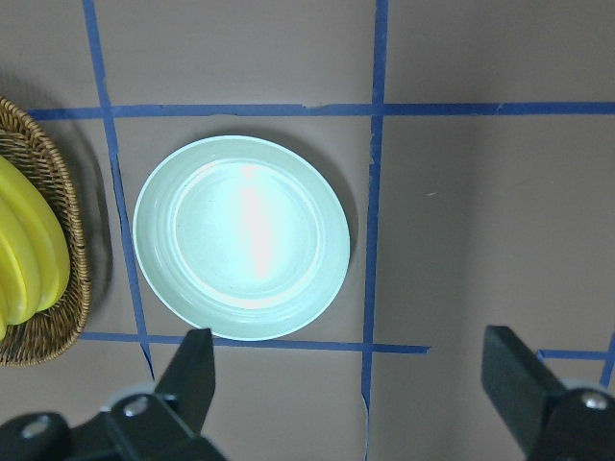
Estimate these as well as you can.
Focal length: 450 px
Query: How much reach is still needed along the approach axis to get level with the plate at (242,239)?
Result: About 0.260 m, forward only.
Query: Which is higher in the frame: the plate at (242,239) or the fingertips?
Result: The plate at (242,239) is higher in the frame.
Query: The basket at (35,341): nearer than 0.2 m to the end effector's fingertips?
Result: no
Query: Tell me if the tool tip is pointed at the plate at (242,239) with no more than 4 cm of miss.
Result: no
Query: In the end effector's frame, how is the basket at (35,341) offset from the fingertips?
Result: Shift 0.306 m to the left, 0.137 m down and 0.272 m forward.
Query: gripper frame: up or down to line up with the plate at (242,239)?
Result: In the gripper's frame, the vertical direction toward the plate at (242,239) is down.
